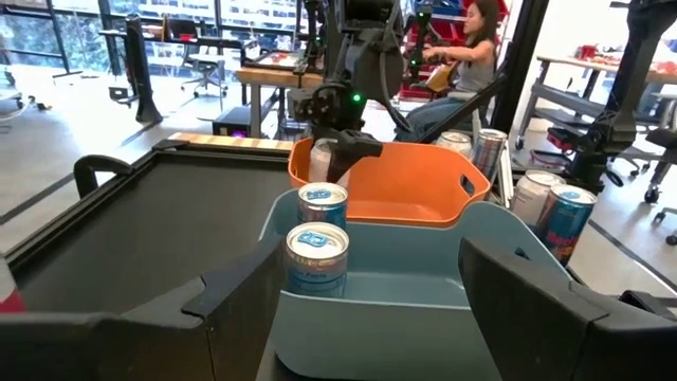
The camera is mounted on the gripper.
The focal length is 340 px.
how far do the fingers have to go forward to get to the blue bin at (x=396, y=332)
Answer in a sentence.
Measured along the approach axis, the fingertips are short of the blue bin at (x=396, y=332) by 12.2 centimeters.
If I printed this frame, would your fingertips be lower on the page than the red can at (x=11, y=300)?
No.
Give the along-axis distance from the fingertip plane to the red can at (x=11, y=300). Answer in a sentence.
Along the gripper's pointing direction, the red can at (x=11, y=300) lies ahead of the fingertips by 15.3 centimeters.
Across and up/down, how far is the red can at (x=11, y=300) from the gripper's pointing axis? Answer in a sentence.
It's 30.4 centimeters to the left and 13.6 centimeters down in the gripper's frame.
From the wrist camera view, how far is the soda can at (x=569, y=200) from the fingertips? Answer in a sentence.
The separation between the fingertips and the soda can at (x=569, y=200) measures 41.7 centimeters.
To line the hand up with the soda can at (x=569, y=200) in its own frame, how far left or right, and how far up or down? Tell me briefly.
Go 27.3 centimeters to the right and 9.7 centimeters down.
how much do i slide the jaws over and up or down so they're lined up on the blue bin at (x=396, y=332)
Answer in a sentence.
The end effector points straight at the blue bin at (x=396, y=332) after shifting 3.3 centimeters to the right and 14.2 centimeters down.
